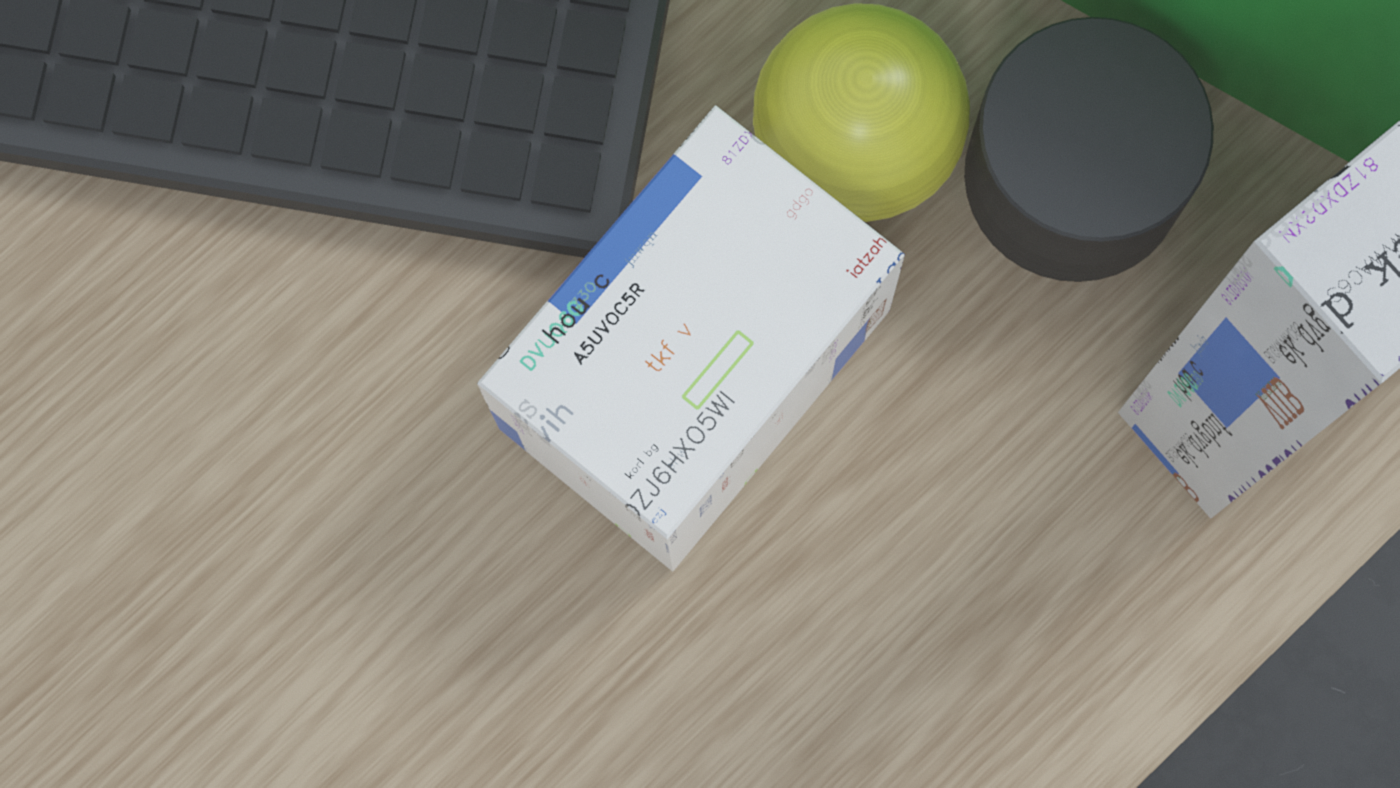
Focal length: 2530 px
The z-distance from the camera to pixel x=887, y=263 is 61.9 centimetres.
The cylinder at x=1087, y=148 lies at roughly 64.3 centimetres from the camera.
The box at x=693, y=337 has a depth from the camera of 61.6 centimetres.
Looking at pixel x=1351, y=276 and the ball at x=865, y=107, the camera sits closer to pixel x=1351, y=276.
Of pixel x=1296, y=215 and pixel x=686, y=689, the more distant from the viewpoint is pixel x=686, y=689.
From the viewpoint of this photo, pixel x=694, y=384 is 61.3 centimetres away.
The z-distance from the camera to pixel x=587, y=52 is 67.8 centimetres.
